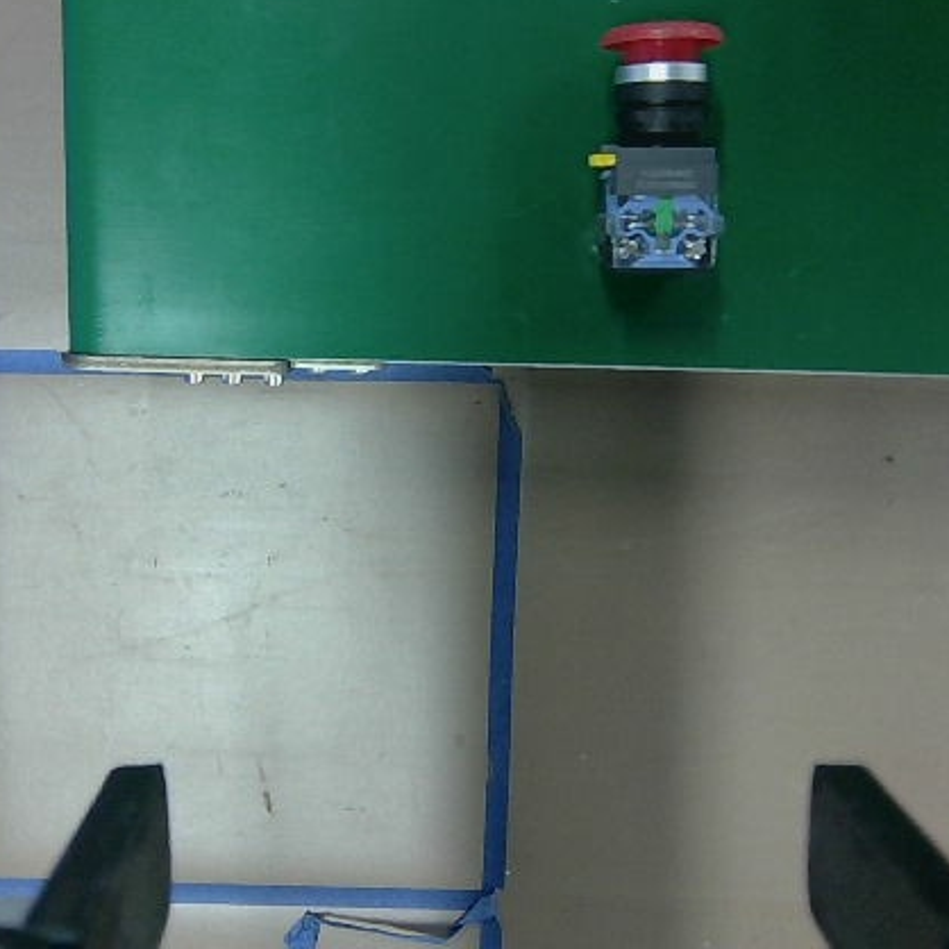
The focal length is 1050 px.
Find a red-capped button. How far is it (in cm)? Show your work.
Pixel: (645, 42)
Endpoints: (602, 42), (720, 42)
Span in the image = 720 - 602 = 118 px
Actual span ~ 3.9 cm
Distance = focal length * actual span / span in the image = 1050 * 3.9 / 118 = 34.7 cm
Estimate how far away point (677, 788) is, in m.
0.468
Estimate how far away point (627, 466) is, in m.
0.448
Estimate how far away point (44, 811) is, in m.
0.472
